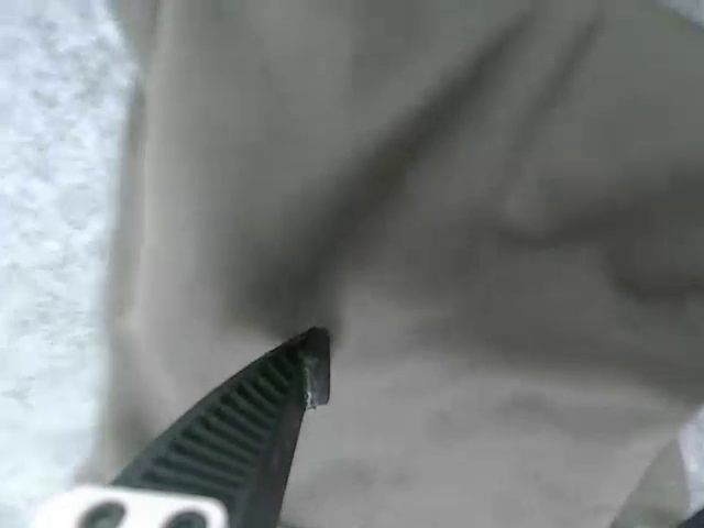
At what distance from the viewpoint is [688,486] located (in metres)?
0.140

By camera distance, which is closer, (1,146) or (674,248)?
(674,248)

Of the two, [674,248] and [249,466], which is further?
[674,248]

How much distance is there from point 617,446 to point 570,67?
10.1 centimetres

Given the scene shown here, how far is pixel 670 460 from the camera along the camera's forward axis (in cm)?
13.8

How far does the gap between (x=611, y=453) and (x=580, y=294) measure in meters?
0.048

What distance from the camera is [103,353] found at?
162 mm

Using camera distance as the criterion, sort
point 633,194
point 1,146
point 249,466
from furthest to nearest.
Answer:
point 1,146, point 633,194, point 249,466

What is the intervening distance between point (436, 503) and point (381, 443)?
0.026 m

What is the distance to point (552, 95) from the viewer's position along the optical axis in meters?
0.118

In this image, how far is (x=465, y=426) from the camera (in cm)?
14.4

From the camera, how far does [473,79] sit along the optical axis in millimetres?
120

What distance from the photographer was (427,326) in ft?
0.446

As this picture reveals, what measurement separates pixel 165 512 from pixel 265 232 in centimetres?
7.8

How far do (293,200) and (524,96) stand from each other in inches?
2.48

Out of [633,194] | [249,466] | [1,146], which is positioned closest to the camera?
[249,466]

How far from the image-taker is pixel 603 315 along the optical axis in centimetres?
12.7

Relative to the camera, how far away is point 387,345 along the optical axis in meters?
0.139

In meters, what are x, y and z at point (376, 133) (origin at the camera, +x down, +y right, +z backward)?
(-0.034, 0.004, -0.127)

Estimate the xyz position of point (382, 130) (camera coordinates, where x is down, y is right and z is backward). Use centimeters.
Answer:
(-3.4, 0.5, -12.7)

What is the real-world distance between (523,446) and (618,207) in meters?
0.071

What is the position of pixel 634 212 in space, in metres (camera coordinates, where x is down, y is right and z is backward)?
(-0.013, 0.067, -0.123)

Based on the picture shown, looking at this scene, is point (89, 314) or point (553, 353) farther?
point (89, 314)
